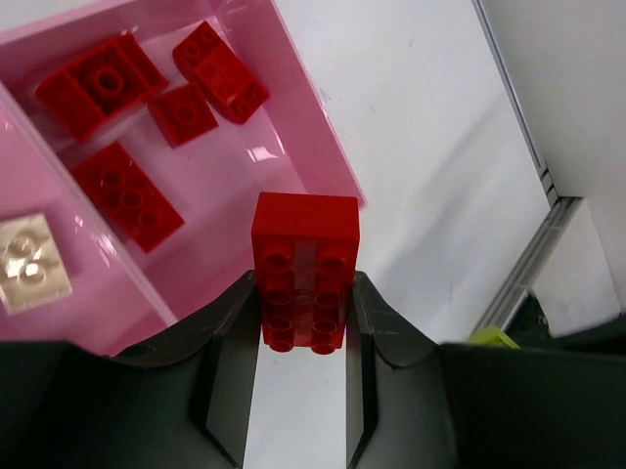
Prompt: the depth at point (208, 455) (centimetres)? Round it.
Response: approximately 8 centimetres

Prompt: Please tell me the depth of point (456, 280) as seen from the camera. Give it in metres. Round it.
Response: approximately 0.45 metres

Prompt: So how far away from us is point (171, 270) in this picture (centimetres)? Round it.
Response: approximately 27 centimetres

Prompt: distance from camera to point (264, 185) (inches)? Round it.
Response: approximately 12 inches

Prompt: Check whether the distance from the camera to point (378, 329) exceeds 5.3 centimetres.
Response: yes

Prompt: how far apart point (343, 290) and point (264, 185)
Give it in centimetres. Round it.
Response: approximately 19 centimetres

